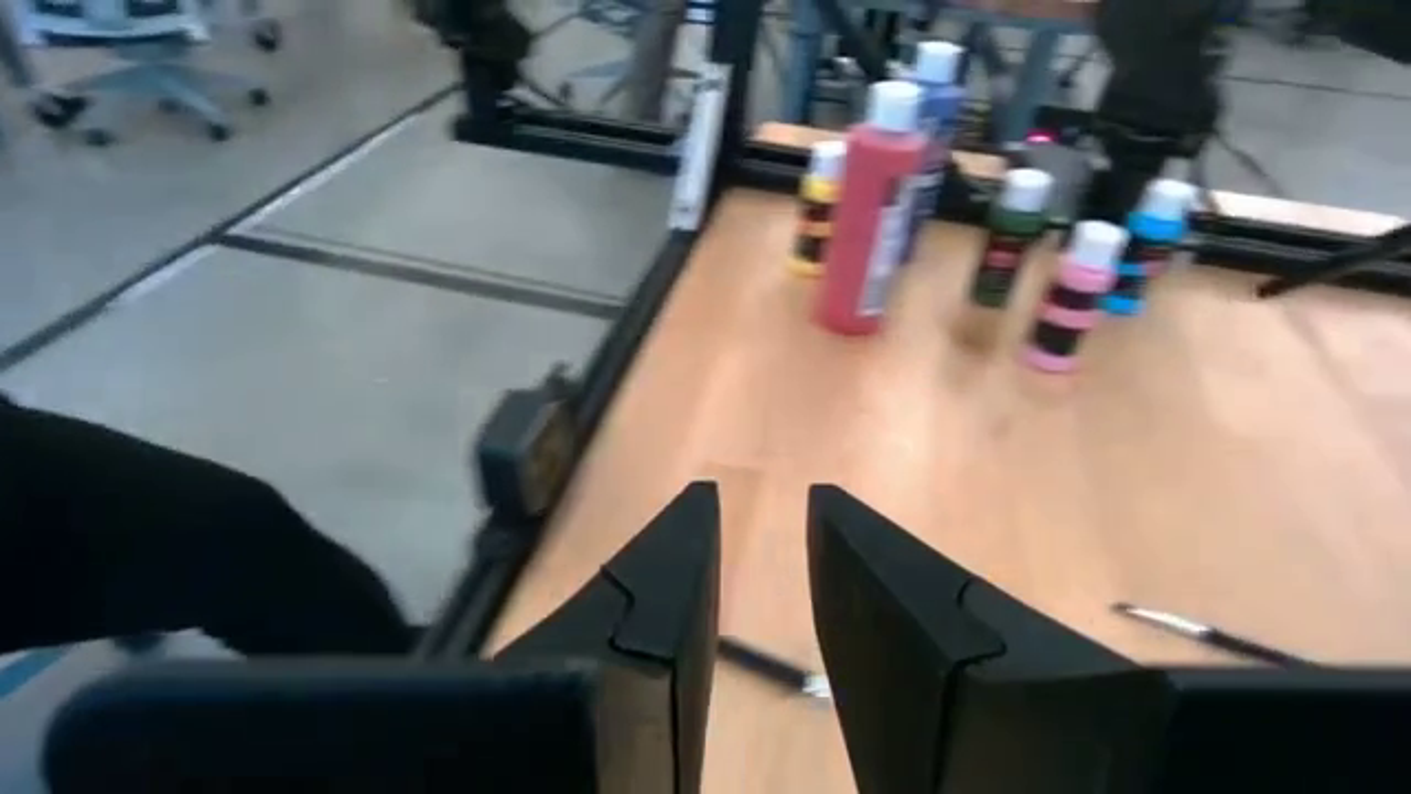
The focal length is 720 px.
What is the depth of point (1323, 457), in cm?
44.1
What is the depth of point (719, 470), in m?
0.40
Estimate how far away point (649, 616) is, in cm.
6.5
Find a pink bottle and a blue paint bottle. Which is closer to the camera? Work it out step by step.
Pink bottle: pixel (869, 212), depth ≈ 45.1 cm
Blue paint bottle: pixel (1158, 219), depth ≈ 51.5 cm
Comparison: 45.1 < 51.5
Closer to the camera: pink bottle
